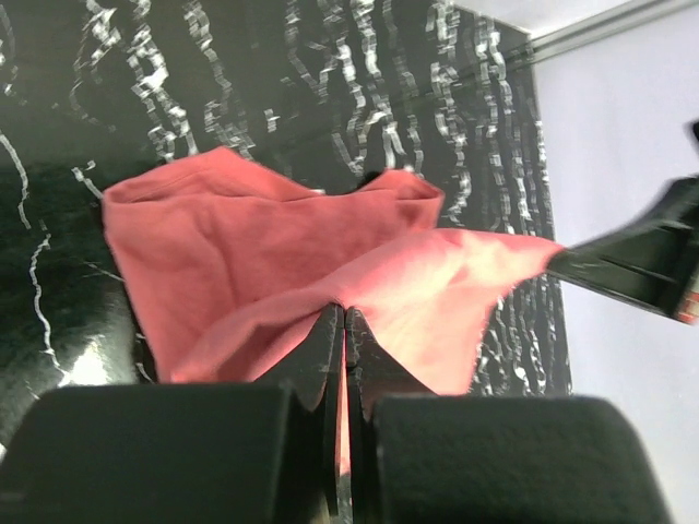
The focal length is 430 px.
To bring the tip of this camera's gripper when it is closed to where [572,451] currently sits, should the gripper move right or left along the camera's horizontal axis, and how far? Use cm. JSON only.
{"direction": "right", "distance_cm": 1.8}

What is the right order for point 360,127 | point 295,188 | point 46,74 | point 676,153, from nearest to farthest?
point 46,74 → point 295,188 → point 360,127 → point 676,153

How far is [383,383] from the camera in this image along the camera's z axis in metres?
0.084

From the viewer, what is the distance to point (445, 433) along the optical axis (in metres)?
0.032

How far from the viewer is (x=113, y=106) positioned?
23.4 centimetres

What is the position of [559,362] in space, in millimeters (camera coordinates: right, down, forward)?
(335, 156, 680)

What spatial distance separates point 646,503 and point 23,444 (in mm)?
45

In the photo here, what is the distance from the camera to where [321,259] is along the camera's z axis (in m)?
0.318

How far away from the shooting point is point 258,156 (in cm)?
29.9

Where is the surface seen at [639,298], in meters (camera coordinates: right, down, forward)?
(0.204, 0.023, 0.298)

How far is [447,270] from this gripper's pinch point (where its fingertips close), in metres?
0.100

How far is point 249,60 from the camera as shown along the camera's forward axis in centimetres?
29.7

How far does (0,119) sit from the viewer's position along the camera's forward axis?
0.200m

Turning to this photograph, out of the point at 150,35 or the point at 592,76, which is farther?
the point at 592,76

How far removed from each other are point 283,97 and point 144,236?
150 millimetres

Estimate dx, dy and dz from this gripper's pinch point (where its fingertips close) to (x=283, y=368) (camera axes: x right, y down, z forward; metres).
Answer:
(-0.013, 0.003, -0.057)

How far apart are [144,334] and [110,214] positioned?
0.225 feet

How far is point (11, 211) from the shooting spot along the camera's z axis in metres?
0.202

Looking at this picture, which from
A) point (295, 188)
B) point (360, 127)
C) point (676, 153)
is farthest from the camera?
point (676, 153)

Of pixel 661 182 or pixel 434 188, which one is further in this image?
pixel 661 182

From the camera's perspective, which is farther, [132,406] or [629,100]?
[629,100]

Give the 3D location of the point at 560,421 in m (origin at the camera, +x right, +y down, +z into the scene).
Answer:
(0.016, 0.012, 0.033)

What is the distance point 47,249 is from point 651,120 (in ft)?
2.437

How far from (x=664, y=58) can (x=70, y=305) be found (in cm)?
75.6

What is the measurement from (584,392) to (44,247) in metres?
0.818

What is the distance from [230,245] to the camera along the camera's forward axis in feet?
0.886

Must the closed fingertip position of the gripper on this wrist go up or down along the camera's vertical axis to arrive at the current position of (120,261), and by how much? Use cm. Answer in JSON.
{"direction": "up", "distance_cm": 2.2}
